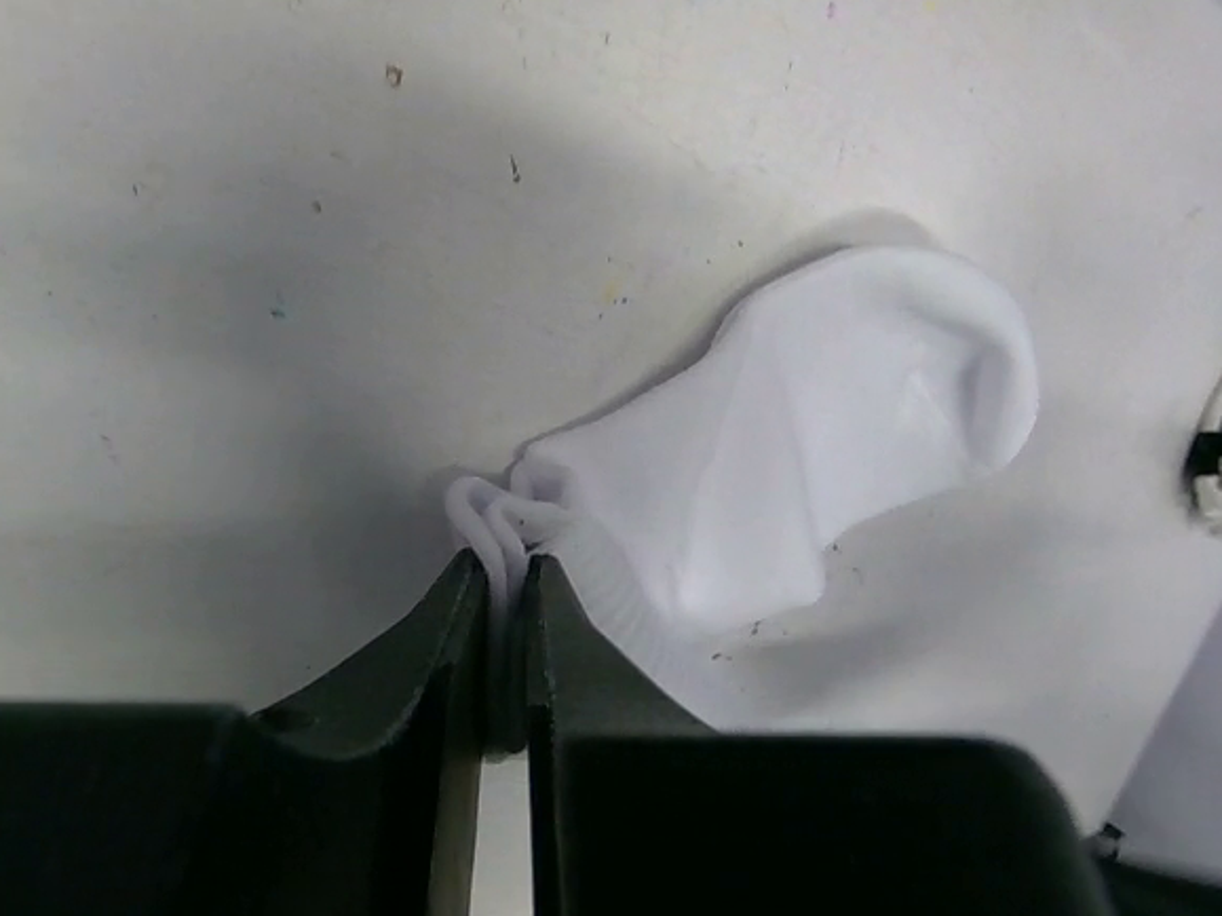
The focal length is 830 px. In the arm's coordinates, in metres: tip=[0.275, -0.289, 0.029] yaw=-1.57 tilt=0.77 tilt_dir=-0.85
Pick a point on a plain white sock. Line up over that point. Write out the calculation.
Plain white sock: at (800, 446)
Where the gripper would land: (466, 536)
Error right in the picture ≈ 0.103 m
Error up in the picture ≈ -0.004 m
Picture right, in the arm's axes = (cos(yaw), sin(yaw)) = (cos(-1.57), sin(-1.57)) = (0.001, -1.000)
Picture up, in the arm's axes = (-sin(yaw), cos(yaw)) = (1.000, 0.001)
Move = error right · picture right + error up · picture up = 0.103 · (0.001, -1.000) + (-0.004) · (1.000, 0.001) = (-0.004, -0.103) m
Goal = tip + move = (0.275, -0.289) + (-0.004, -0.103) = (0.271, -0.392) m
Length of the move = √((-0.004)² + (-0.103)²) = 0.103 m
Lined up to begin with (within 0.02 m)? 0.103 ≥ 0.02, so no
